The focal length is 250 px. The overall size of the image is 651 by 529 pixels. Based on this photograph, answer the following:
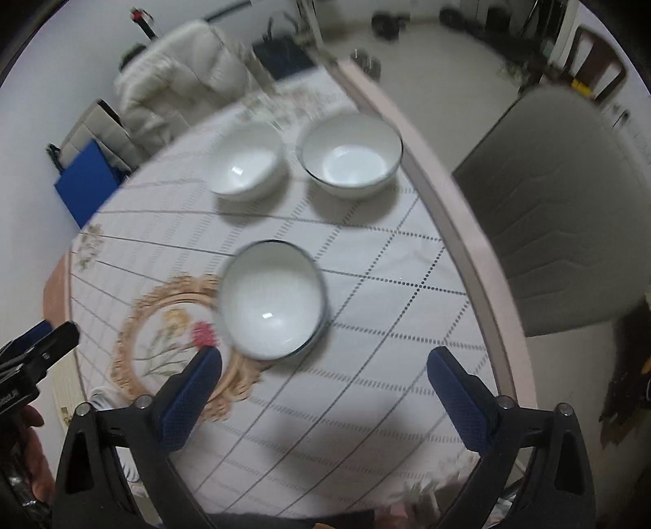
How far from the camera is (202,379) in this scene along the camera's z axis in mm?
90

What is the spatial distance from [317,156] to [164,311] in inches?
11.98

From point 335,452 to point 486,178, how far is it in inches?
20.76

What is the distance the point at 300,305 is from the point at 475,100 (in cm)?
154.5

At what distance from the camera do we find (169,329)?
1.015 ft

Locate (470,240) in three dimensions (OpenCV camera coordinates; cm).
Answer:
(16.4, -4.0, 24.3)

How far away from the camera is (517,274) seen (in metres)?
0.390

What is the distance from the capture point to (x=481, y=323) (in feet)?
0.747

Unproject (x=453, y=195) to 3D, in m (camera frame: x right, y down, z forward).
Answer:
(0.152, -0.095, 0.254)

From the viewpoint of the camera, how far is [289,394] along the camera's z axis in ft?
0.854

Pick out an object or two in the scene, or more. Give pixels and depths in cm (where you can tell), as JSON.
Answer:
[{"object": "plain white bowl", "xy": [248, 163], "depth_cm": 32.2}, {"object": "blue-patterned plate", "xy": [100, 397]}, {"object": "grey chair", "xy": [558, 212]}]

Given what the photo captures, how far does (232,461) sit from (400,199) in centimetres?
40.3

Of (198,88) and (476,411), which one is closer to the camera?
(476,411)

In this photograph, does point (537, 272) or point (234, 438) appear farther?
point (537, 272)

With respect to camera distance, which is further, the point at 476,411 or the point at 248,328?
the point at 248,328

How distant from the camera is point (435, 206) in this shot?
0.849 feet

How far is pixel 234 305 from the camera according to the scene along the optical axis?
25.0 centimetres

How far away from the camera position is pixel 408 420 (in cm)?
22.9
